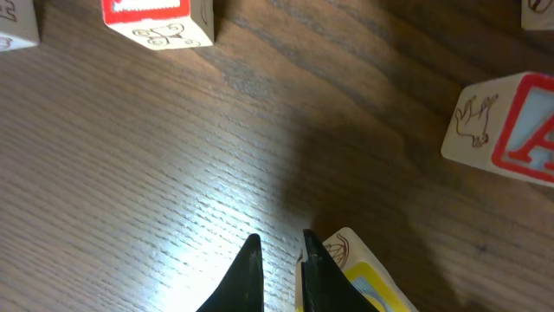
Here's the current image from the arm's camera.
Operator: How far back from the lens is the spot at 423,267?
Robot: 11.8 centimetres
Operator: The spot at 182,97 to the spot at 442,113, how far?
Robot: 10.7 centimetres
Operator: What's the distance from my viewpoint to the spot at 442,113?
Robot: 11.2 centimetres
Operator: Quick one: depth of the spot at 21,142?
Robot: 12.8 centimetres
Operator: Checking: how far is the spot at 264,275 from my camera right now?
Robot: 12.4 centimetres
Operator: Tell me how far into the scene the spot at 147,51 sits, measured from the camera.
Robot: 11.9 centimetres
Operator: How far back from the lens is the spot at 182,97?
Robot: 12.0 centimetres
